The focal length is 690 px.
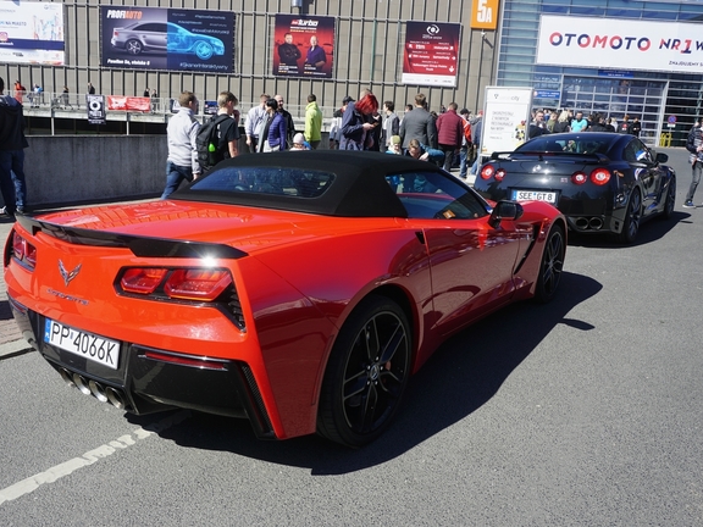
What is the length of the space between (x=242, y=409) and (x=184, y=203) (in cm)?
159

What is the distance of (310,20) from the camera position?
4443 centimetres

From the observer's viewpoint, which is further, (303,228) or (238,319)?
(303,228)

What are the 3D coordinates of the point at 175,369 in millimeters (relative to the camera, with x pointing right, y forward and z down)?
(-674, 2624, 403)

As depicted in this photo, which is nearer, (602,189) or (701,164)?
(602,189)

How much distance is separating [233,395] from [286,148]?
8.91 m

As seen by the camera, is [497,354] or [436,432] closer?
[436,432]

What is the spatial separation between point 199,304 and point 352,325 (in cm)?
70

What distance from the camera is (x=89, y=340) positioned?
283cm

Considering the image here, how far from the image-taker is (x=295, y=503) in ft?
9.04

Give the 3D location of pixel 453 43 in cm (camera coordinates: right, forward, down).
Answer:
(659, 4474, -1425)

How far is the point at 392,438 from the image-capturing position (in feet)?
11.0

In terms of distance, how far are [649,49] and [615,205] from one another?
122ft

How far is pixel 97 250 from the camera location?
9.31 feet

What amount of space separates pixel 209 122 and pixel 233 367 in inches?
253

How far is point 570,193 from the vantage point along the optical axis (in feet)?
27.1

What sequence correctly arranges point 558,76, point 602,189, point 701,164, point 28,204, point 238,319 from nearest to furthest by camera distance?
point 238,319 < point 602,189 < point 28,204 < point 701,164 < point 558,76

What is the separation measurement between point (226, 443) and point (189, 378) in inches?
30.0

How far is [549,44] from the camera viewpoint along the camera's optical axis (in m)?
40.9

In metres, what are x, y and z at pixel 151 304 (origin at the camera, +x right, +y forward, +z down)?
(-0.77, 2.66, 0.16)

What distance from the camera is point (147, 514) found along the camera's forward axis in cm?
264

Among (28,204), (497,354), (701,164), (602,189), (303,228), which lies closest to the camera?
(303,228)

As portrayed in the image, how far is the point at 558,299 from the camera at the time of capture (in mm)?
6143
